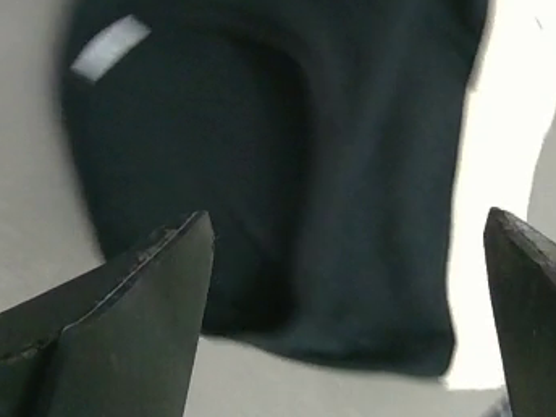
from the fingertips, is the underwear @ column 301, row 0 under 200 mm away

Yes

